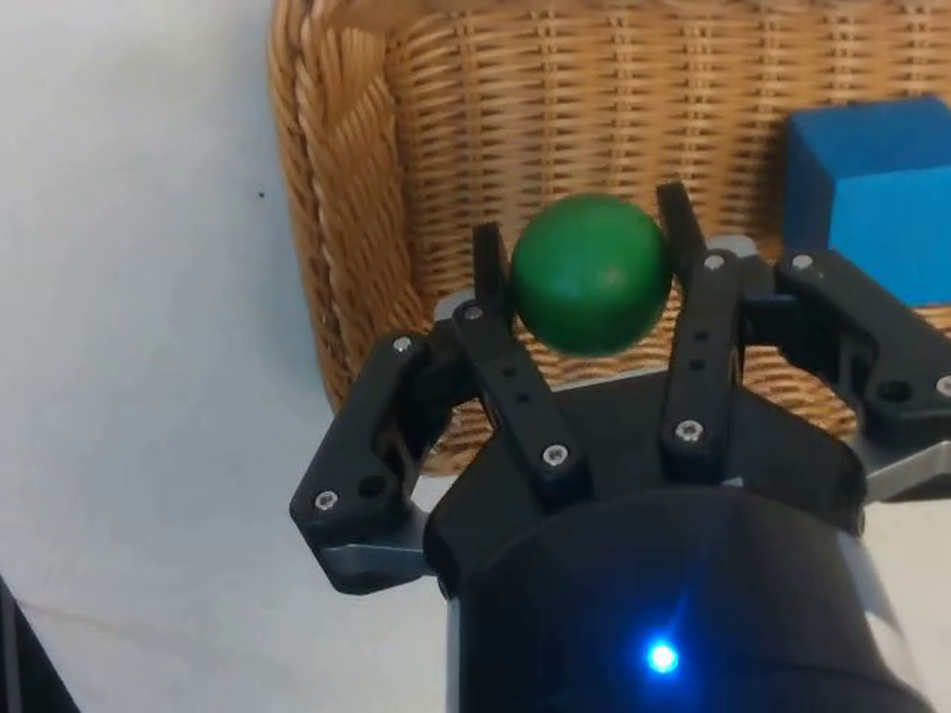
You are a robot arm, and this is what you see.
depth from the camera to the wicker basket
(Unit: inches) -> 12.4
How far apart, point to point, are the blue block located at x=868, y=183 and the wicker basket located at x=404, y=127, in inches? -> 6.0
